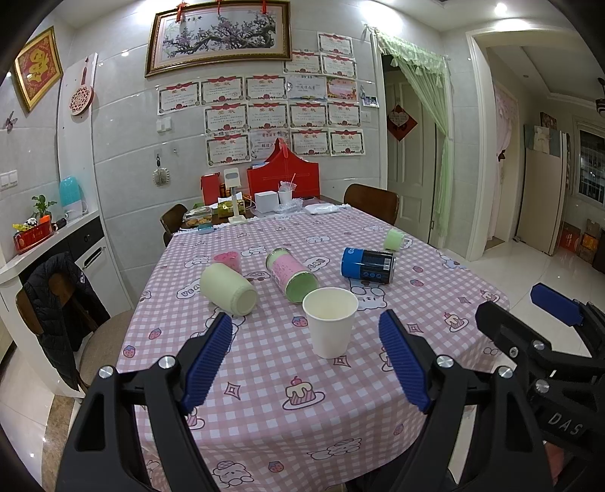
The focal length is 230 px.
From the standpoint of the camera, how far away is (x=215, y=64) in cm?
102.3

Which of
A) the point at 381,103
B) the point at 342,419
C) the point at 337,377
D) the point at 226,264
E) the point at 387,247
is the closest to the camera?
the point at 342,419

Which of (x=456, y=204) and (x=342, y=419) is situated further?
(x=456, y=204)

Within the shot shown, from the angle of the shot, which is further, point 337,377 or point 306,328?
point 306,328

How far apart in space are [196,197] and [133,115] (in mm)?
741

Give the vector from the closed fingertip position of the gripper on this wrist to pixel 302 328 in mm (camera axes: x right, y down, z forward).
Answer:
(-3, 92, 247)

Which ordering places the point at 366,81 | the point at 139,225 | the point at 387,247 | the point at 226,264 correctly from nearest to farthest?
the point at 226,264
the point at 387,247
the point at 139,225
the point at 366,81

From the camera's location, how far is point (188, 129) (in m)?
1.149

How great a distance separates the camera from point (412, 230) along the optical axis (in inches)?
97.84

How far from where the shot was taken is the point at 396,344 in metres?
0.093

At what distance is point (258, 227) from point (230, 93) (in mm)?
969

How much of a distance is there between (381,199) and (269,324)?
0.893 meters

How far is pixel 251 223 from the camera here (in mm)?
937

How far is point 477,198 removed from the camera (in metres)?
1.750

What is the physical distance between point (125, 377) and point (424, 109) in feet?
8.883

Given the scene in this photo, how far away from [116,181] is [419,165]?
2.722 metres

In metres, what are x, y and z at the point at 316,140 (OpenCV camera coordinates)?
(0.082, -0.765, 1.445)

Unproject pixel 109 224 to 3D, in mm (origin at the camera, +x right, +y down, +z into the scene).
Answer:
(-1325, -192, 1158)

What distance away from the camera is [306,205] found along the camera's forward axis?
3.732 ft

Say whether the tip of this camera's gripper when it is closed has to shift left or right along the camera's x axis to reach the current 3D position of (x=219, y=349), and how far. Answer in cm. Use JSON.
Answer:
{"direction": "left", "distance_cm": 4.0}

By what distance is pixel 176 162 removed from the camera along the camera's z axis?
3.930ft

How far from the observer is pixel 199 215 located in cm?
97.8

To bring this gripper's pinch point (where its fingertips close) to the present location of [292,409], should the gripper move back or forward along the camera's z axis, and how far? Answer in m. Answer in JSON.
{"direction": "forward", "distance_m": 0.106}

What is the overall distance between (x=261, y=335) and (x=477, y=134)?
2.411 m

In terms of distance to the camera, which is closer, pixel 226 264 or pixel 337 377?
pixel 337 377

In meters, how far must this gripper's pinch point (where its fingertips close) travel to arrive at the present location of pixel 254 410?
0.199

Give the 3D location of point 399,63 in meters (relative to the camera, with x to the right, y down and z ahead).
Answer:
(0.790, -1.574, 1.324)
